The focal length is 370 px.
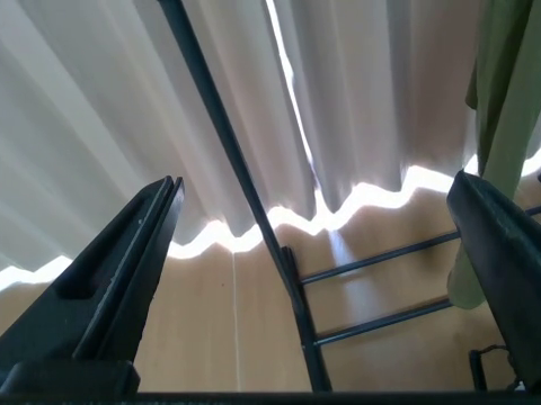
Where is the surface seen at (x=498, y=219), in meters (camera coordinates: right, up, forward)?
(0.103, -0.008, 0.158)

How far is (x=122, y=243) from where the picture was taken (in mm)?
158

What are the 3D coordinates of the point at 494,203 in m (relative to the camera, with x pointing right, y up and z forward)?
(0.108, 0.000, 0.169)

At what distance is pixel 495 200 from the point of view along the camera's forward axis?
0.17m

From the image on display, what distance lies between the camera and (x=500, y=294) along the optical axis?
14.9 centimetres

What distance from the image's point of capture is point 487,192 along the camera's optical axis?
17.5 cm

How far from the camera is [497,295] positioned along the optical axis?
151mm

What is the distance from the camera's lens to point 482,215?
170mm

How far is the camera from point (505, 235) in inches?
5.91

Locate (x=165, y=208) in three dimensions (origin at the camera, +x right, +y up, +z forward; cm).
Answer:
(-5.3, -0.3, 18.6)

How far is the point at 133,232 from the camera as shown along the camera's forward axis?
164 mm

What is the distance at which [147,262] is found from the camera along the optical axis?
159 mm
